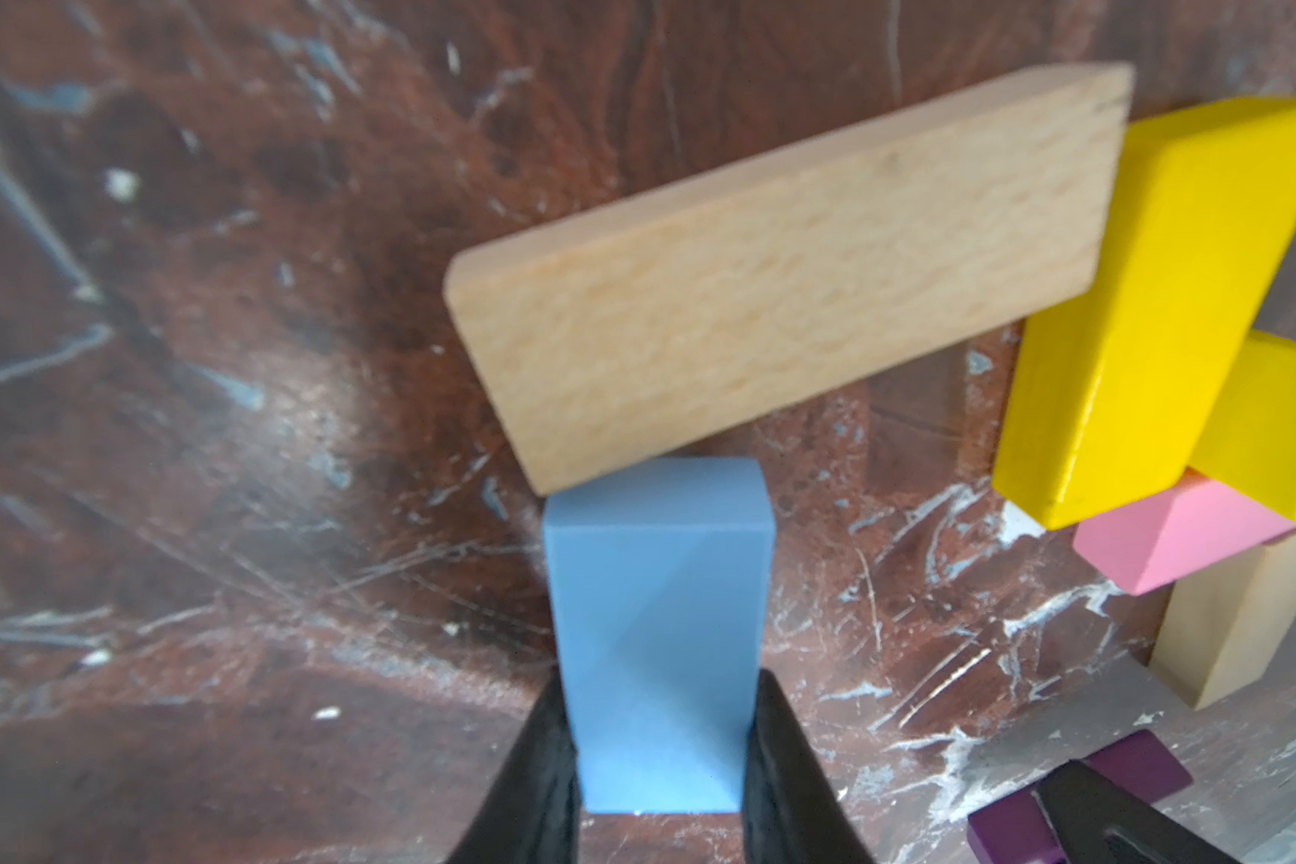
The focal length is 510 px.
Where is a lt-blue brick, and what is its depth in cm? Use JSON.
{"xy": [658, 537], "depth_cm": 6.3}
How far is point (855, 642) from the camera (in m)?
0.116
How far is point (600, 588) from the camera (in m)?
0.066
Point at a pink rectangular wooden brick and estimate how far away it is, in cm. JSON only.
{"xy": [1154, 540], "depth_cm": 10.1}
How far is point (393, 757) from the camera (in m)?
0.094
